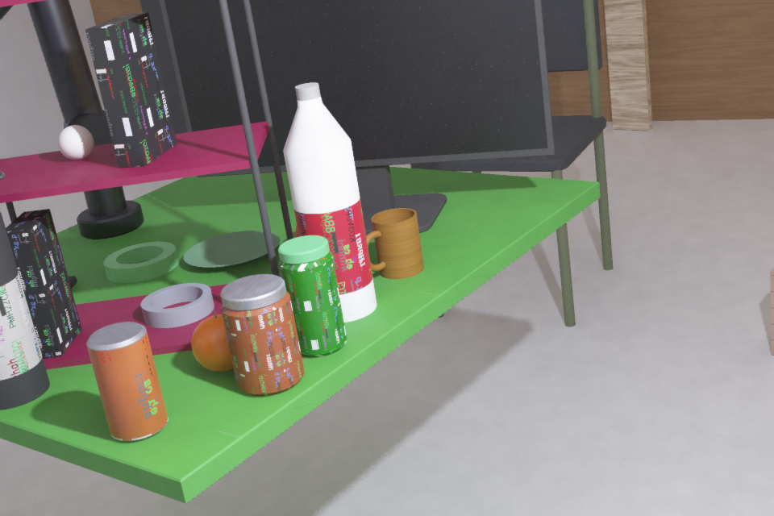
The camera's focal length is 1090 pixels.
Input: Guess how far the bottle at <330, 197> is from the lens. Report lengths in centimeters. No need to be exact. Write numbers in words.
Output: One hundred thirty-eight centimetres
Input: Guess how far the point at <505, 491> is from the lens. Report lengths in centimeters. No need to be exact. Write numbers in words.
Output: Two hundred twenty-one centimetres
Input: Guess how far the point at <29, 152> is from the lens. Report lengths in centimeters. No need to be exact. Write numbers in words.
Output: Five hundred twenty-eight centimetres
